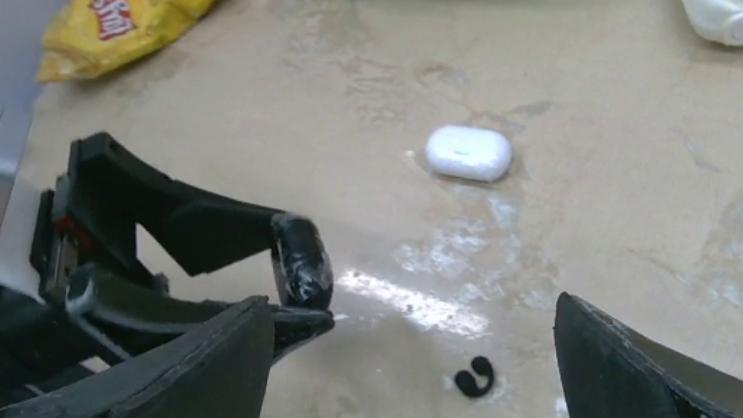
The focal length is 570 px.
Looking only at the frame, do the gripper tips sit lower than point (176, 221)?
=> Yes.
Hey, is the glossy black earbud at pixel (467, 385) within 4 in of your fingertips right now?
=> No.
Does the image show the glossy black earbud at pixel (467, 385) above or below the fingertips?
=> Below.
